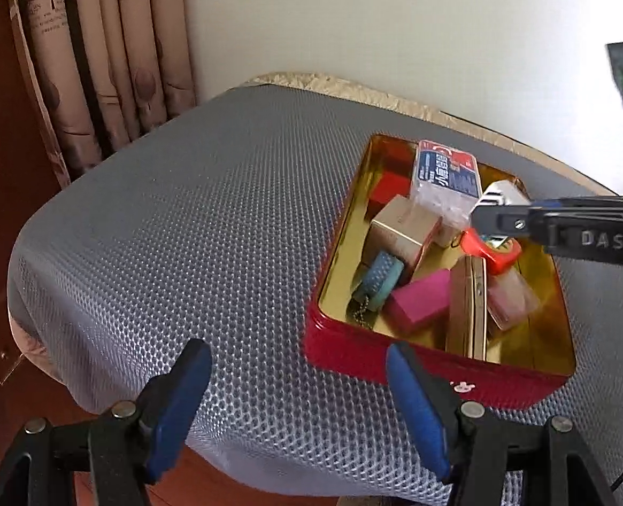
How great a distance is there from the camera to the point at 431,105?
0.55 meters

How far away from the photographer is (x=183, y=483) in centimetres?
57.3

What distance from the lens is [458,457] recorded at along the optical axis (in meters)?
0.06

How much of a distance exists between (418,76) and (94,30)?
0.64m

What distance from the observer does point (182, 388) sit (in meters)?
0.08

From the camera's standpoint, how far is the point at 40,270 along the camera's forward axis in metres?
0.24

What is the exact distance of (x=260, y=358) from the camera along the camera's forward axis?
20.1 cm

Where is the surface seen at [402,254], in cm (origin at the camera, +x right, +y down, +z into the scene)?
(6.3, 0.1, 22.4)

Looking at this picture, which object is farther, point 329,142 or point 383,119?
point 383,119

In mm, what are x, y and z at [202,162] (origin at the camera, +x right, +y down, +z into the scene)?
(-124, -104, 353)

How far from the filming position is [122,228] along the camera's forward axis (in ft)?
0.90

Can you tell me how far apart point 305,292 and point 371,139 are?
0.17 meters

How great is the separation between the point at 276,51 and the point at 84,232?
0.55 m

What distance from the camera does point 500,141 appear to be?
47.2cm

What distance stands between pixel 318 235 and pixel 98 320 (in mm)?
197

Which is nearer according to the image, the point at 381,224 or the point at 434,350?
the point at 434,350

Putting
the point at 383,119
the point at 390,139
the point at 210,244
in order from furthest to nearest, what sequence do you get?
the point at 383,119
the point at 390,139
the point at 210,244

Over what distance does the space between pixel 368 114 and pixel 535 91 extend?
32.4 cm

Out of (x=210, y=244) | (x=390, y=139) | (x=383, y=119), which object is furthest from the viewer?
(x=383, y=119)

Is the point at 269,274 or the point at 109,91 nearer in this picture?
the point at 269,274

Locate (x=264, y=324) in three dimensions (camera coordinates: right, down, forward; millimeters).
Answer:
(-31, 49, 219)

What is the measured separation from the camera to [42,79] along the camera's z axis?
0.40 metres

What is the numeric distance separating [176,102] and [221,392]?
2.443 ft
